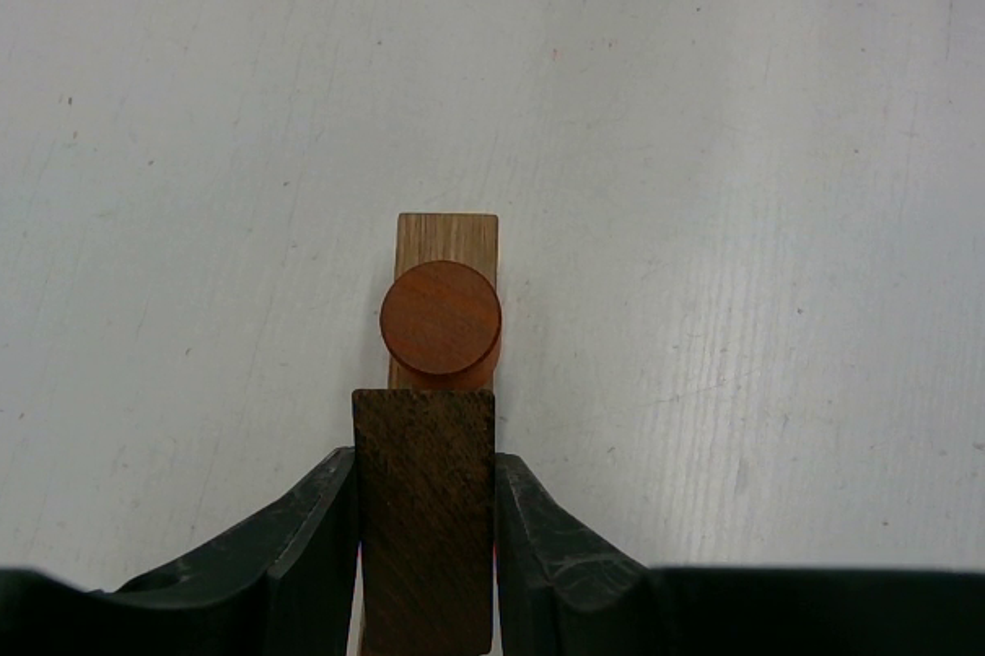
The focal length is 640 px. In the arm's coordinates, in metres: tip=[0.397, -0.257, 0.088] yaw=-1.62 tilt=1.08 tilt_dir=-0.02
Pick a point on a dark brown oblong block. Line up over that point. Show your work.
Dark brown oblong block: at (422, 440)
Where the gripper would land: (428, 468)
Gap right in the picture ≈ 0.001 m
Gap up in the picture ≈ 0.005 m
Picture right, in the arm's axes = (cos(yaw), sin(yaw)) = (cos(-1.62), sin(-1.62)) = (-0.049, -0.999)
Picture up, in the arm's axes = (-sin(yaw), cos(yaw)) = (0.999, -0.049)
Move = gap right × picture right + gap up × picture up = 0.001 × (-0.049, -0.999) + 0.005 × (0.999, -0.049) = (0.005, -0.001) m
Goal = tip + move = (0.397, -0.257) + (0.005, -0.001) = (0.402, -0.258) m
Distance to move = √(0.005² + (-0.001)²) = 0.005 m
Lined up to begin with (within 0.02 m)? 0.005 < 0.02, so yes
